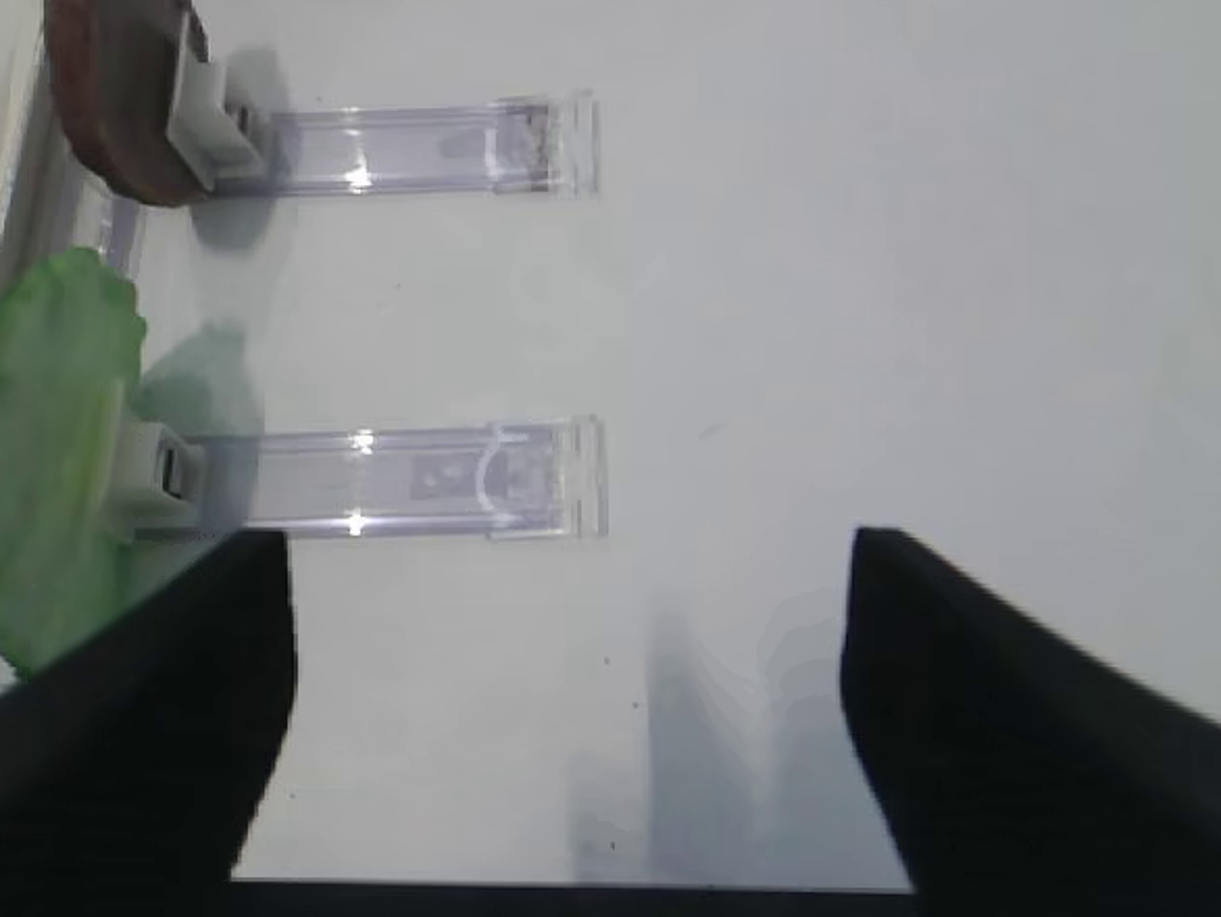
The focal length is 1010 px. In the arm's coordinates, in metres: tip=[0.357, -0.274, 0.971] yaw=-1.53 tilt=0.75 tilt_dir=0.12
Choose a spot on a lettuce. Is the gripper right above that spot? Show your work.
Lettuce: pixel (40, 449)
Where the gripper would land: (611, 706)
Gap right in the image: about -0.140 m
Gap up in the image: about 0.057 m
Image right, in the arm's axes = (cos(yaw), sin(yaw)) = (cos(-1.53), sin(-1.53)) = (0.041, -0.999)
Image up, in the arm's axes = (-sin(yaw), cos(yaw)) = (0.999, 0.041)
Move = gap right * image right + gap up * image up = -0.140 * (0.041, -0.999) + 0.057 * (0.999, 0.041) = (0.051, 0.142) m
New position = tip + move = (0.357, -0.274) + (0.051, 0.142) = (0.408, -0.132) m
Length of the move = sqrt(0.051^2 + 0.142^2) = 0.151 m
Lined up (within 0.02 m)? 0.151 >= 0.02, so no
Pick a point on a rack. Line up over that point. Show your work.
Rack: pixel (421, 478)
Where the gripper would land: (611, 706)
Gap right in the image: about -0.060 m
Gap up in the image: about 0.071 m
Image right, in the arm's axes = (cos(yaw), sin(yaw)) = (cos(-1.53), sin(-1.53)) = (0.041, -0.999)
Image up, in the arm's axes = (-sin(yaw), cos(yaw)) = (0.999, 0.041)
Move = gap right * image right + gap up * image up = -0.060 * (0.041, -0.999) + 0.071 * (0.999, 0.041) = (0.068, 0.063) m
New position = tip + move = (0.357, -0.274) + (0.068, 0.063) = (0.425, -0.211) m
Length of the move = sqrt(0.068^2 + 0.063^2) = 0.093 m
Already lined up (within 0.02 m)? 0.093 >= 0.02, so no
